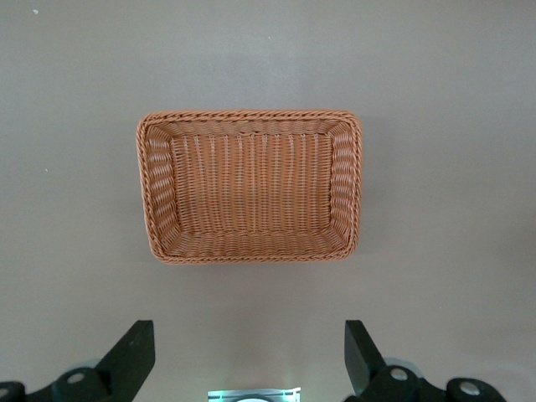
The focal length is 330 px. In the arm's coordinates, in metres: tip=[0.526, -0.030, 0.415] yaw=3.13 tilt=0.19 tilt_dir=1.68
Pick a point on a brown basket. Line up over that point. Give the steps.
Brown basket: at (243, 184)
Spot straight below the gripper: (258, 176)
Gap right in the picture: about -0.027 m
Gap up in the picture: about -0.014 m
Picture right, in the arm's axes = (cos(yaw), sin(yaw)) = (cos(3.13), sin(3.13)) = (-1.000, 0.012)
Picture up, in the arm's axes = (-sin(yaw), cos(yaw)) = (-0.012, -1.000)
Move = gap right * picture right + gap up * picture up = -0.027 * (-1.000, 0.012) + (-0.014) * (-0.012, -1.000) = (0.027, 0.014) m
Target = tip + move = (0.526, -0.030) + (0.027, 0.014) = (0.553, -0.016) m
Length of the move = sqrt(0.027^2 + 0.014^2) = 0.030 m
Lined up before the move (within 0.02 m)? 0.030 >= 0.02, so no
